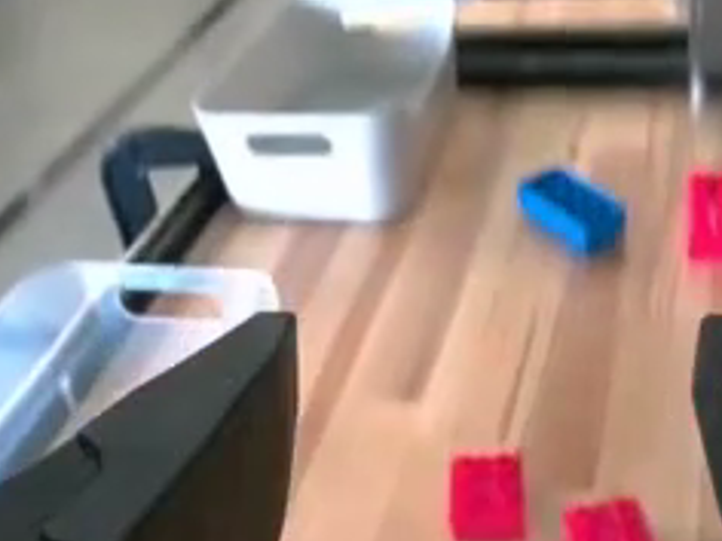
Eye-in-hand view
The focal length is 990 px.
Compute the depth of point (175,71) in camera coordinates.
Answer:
about 324 centimetres
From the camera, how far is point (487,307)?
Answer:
about 56 centimetres
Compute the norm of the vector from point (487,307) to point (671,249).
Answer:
about 12 centimetres
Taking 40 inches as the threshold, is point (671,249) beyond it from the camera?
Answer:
no
